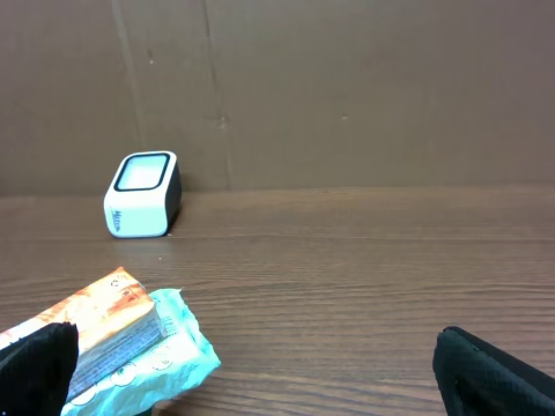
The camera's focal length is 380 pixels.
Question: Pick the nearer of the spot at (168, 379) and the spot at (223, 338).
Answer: The spot at (168, 379).

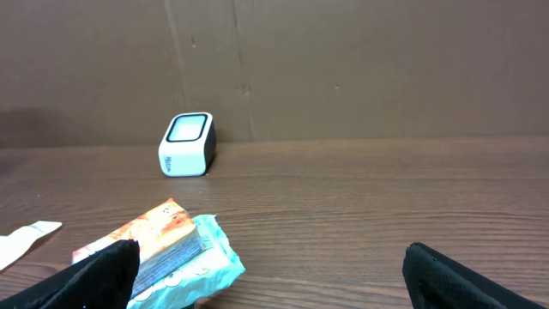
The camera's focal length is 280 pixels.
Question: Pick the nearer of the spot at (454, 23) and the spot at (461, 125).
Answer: The spot at (454, 23).

